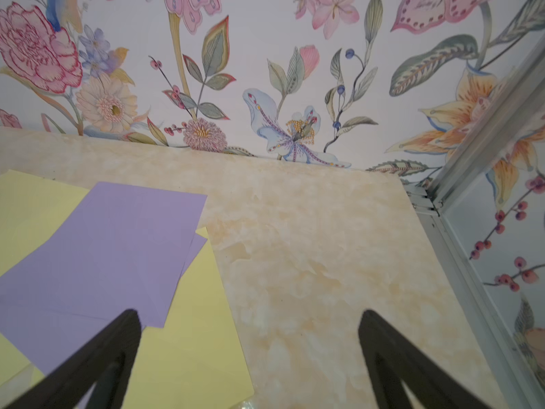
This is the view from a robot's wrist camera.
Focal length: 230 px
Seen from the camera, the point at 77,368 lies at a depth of 0.062 m.
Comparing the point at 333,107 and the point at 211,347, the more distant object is the point at 333,107.
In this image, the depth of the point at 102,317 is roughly 0.240 m.
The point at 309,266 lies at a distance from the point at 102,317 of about 0.253 m.
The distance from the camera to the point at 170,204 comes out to 0.356 m.
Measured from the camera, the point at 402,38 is 0.319 m away.
